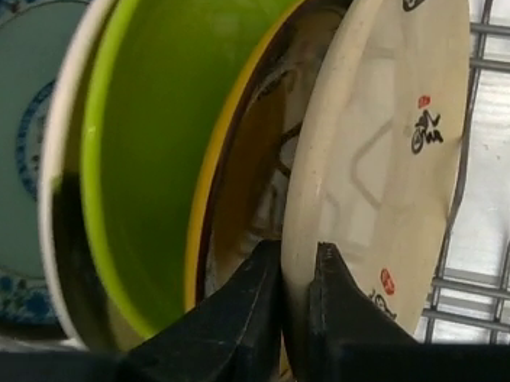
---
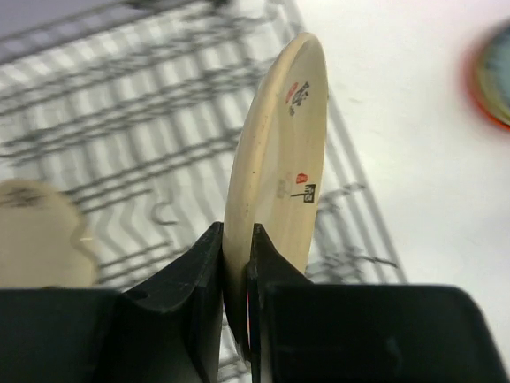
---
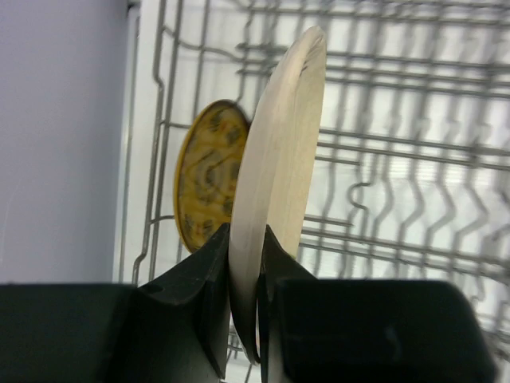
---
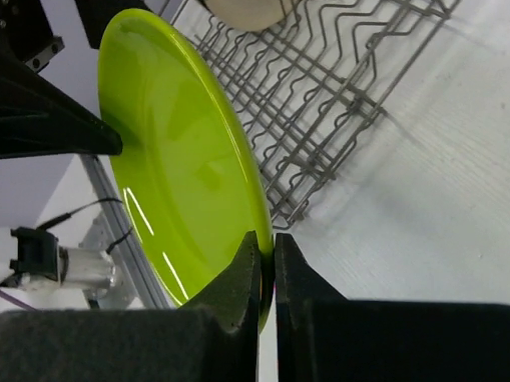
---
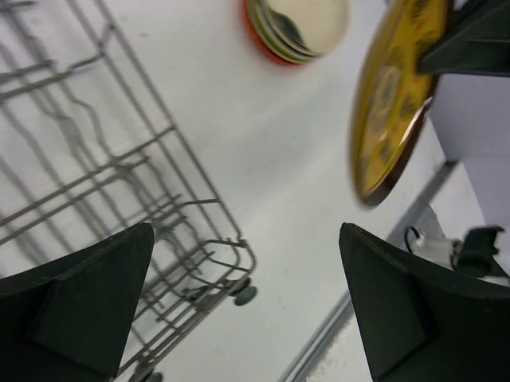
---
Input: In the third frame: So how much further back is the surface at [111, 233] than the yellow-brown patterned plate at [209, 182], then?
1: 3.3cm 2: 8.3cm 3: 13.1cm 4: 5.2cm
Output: 3: 13.1cm
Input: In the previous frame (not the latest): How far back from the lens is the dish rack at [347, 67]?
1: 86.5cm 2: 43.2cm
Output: 2: 43.2cm
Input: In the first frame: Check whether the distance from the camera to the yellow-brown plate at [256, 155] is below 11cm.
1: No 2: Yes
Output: 1: No
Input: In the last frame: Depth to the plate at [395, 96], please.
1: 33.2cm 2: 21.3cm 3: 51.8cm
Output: 2: 21.3cm
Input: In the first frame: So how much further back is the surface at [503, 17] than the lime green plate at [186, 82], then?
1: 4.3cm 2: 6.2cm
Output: 2: 6.2cm
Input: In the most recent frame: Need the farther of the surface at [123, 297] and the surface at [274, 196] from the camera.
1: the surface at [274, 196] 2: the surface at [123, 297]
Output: 1: the surface at [274, 196]
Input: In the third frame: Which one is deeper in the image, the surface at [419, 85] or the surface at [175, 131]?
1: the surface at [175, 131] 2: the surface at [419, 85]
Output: 1: the surface at [175, 131]
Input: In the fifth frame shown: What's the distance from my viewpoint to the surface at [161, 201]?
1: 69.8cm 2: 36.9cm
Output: 2: 36.9cm
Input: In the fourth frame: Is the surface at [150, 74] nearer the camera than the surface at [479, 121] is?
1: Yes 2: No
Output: 1: Yes
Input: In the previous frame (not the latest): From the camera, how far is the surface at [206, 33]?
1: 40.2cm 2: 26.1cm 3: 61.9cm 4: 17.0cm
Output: 3: 61.9cm
